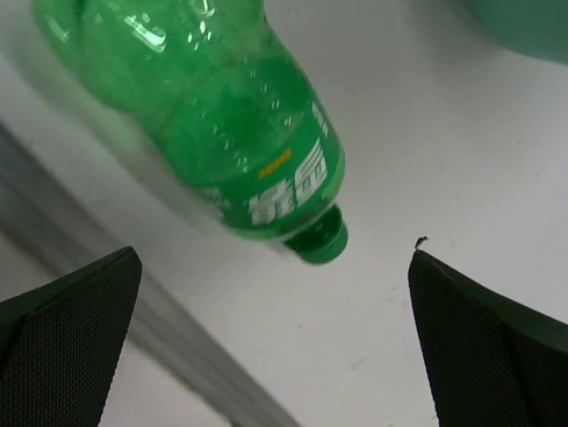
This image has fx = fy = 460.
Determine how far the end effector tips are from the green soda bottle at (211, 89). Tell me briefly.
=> About 57 millimetres straight-line.
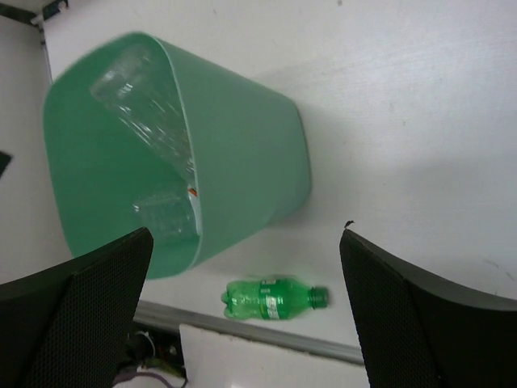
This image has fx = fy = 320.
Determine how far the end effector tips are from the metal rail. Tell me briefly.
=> About 449 millimetres straight-line.
